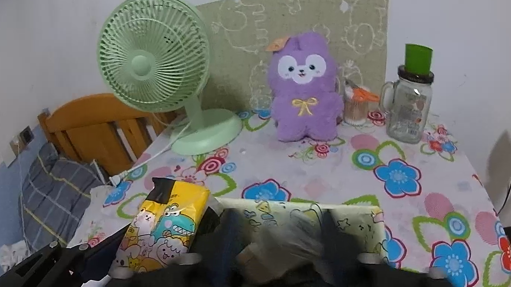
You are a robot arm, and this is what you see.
Comparing closeness to the camera, which of these claims is accurate: the purple plush toy is nearer or the green desk fan is nearer?
The green desk fan is nearer
Would a right-to-left scan of this photo reach the green desk fan before the purple plush toy?
No
From the camera's perspective, is 'to the right of the purple plush toy' a wrong description of where the yellow cartoon tissue pack is?
Yes
Which of the green desk fan or the purple plush toy could a straight wire from the camera reach using the shorter length?
The green desk fan
I want a half-size crop that includes the yellow cartoon tissue pack. Which half do I discard, right or left?
Right
Taking the top-left corner as the origin, which would have the minimum y pixel coordinate, the purple plush toy or the yellow cartoon tissue pack?
The purple plush toy
